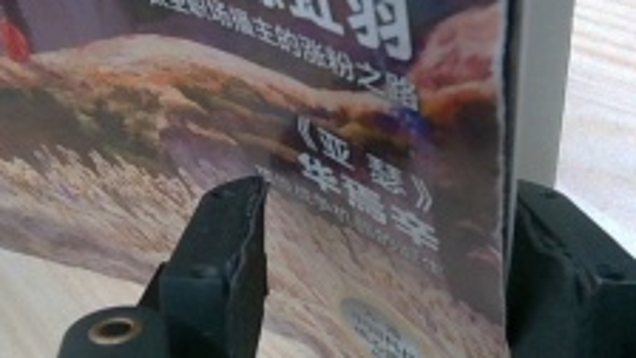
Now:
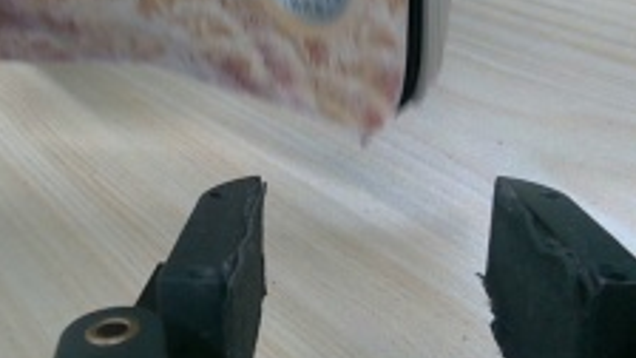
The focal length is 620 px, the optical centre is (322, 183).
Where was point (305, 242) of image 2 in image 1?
hidden
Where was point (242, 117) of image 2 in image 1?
hidden
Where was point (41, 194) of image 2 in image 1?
hidden
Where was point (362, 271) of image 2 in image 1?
hidden
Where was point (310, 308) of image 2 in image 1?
hidden
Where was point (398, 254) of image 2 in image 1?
hidden
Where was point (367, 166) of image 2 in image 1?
hidden
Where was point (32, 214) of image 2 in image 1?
hidden
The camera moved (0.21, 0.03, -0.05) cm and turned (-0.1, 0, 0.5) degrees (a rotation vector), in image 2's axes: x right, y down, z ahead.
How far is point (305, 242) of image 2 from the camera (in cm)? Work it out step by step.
In image 1: hidden, so can't triangulate
Depth by eye ≈ 18.7 cm
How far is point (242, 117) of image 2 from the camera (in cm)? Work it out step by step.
In image 1: hidden, so can't triangulate
Depth by eye ≈ 22.7 cm
